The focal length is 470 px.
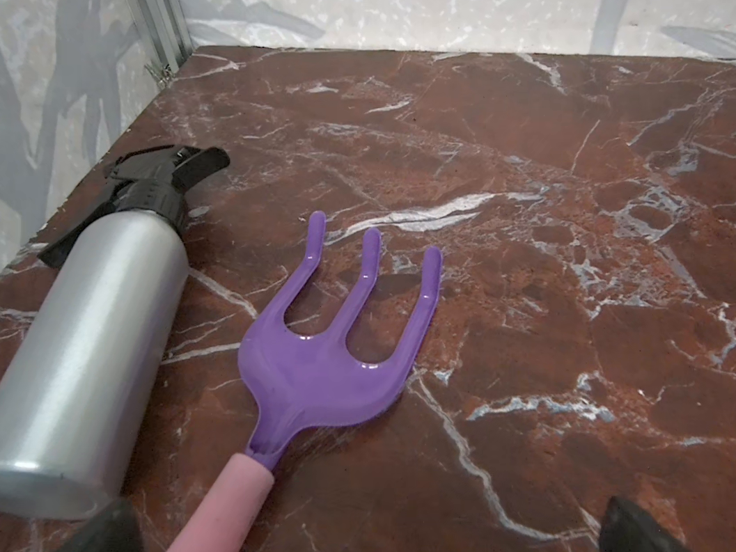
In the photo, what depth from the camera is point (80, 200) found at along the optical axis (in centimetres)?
28.2

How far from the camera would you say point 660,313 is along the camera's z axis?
209 millimetres

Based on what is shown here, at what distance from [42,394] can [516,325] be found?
18.3 centimetres

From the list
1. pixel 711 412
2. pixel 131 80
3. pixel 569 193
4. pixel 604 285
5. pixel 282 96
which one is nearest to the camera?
pixel 711 412

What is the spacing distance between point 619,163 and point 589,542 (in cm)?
20.1

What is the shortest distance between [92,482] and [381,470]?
0.096 metres

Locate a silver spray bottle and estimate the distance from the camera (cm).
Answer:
(73, 363), 16.6 cm

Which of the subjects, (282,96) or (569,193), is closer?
(569,193)

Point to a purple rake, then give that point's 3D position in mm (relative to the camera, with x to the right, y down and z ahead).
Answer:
[326,348], at (-18, 29, 200)

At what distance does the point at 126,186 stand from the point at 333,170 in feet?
0.385

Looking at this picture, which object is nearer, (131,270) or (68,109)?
(131,270)

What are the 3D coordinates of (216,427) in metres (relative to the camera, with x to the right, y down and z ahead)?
(-0.060, 0.056, 0.188)

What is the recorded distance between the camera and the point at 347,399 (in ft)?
0.602

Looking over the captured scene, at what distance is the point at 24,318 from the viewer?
0.756ft

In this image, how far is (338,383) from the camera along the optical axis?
0.188 meters

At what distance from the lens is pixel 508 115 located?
313 mm

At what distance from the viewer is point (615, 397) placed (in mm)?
187

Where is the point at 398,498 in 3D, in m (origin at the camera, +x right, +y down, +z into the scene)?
(0.011, 0.074, 0.169)

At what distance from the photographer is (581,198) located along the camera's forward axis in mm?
259
